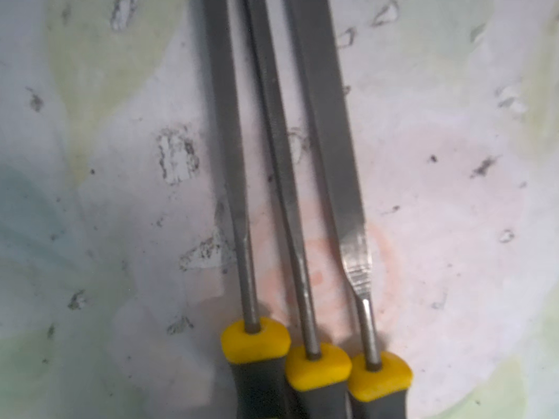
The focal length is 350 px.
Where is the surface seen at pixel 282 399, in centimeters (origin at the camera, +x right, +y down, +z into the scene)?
(0.0, 4.5, 9.0)

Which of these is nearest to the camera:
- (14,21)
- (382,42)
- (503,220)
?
(14,21)

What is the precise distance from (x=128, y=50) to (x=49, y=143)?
0.03 meters

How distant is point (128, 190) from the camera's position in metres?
0.08

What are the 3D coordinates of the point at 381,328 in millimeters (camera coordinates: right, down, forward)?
(27, 31, 104)

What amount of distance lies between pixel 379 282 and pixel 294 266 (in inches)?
0.97

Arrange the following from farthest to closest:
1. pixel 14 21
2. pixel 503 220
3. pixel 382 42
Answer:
pixel 503 220 > pixel 382 42 > pixel 14 21

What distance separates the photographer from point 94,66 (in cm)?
6.8

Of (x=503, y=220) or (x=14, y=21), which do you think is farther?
(x=503, y=220)

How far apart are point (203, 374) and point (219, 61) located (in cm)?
7.4

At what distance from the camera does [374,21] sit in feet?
0.27

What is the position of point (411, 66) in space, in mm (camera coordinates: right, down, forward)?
(27, -29, 87)

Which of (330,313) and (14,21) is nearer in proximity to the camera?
(14,21)

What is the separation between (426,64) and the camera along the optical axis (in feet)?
0.29

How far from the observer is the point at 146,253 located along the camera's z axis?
0.08 meters

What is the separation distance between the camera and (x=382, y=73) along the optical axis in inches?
3.36

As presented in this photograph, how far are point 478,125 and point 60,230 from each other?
0.327ft

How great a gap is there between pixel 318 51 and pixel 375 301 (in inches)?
2.39

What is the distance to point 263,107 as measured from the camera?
0.261 ft

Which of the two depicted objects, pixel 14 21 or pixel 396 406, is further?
pixel 396 406

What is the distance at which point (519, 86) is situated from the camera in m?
0.10

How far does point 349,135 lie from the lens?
0.08m

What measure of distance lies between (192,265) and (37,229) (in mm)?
37
